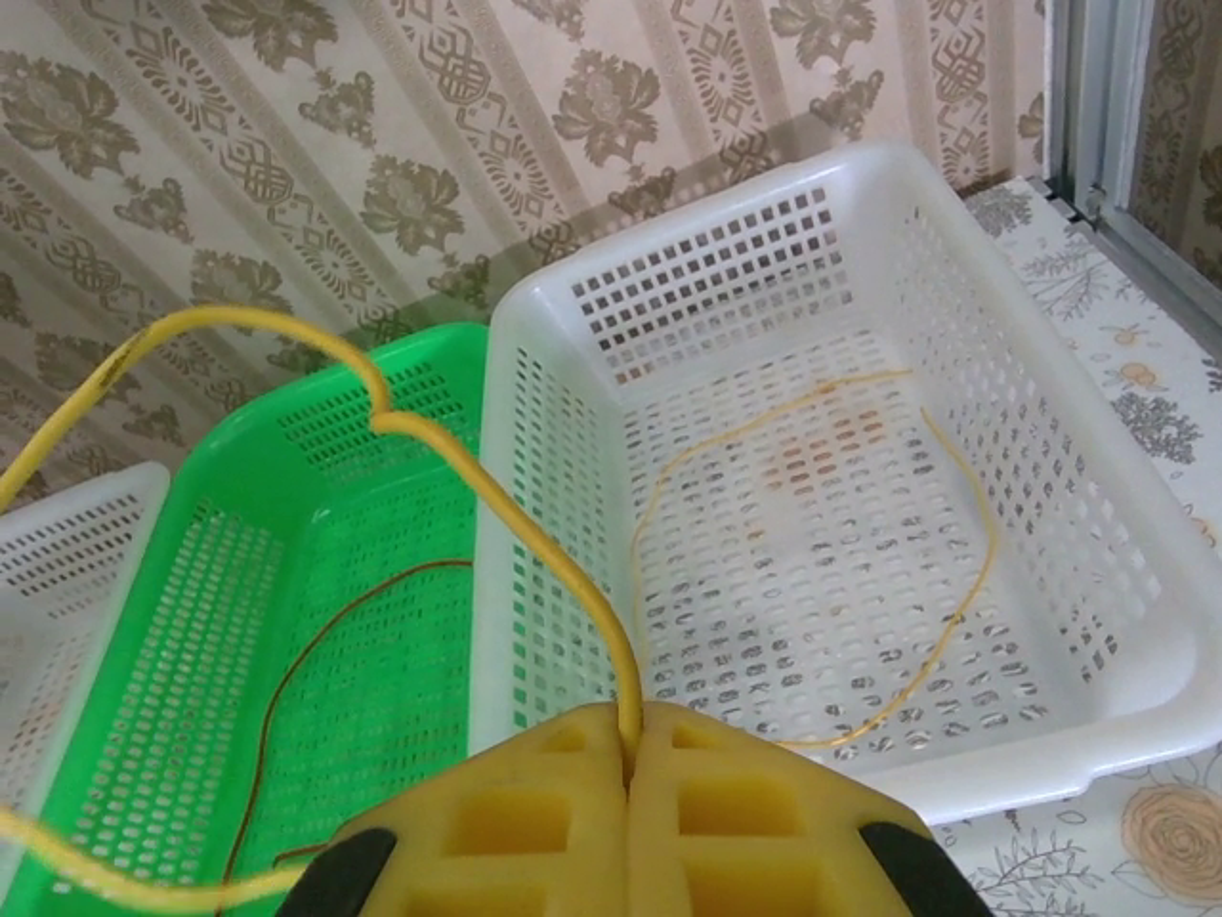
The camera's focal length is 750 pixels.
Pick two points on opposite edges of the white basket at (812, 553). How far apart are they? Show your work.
Actual size ≈ 24.2 cm
Edges: (648, 666), (1076, 365)
Size in pixels = √((1076 − 648)² + (666 − 365)²) = 523 px
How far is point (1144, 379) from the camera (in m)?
0.39
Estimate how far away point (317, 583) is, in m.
0.54
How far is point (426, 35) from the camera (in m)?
0.41
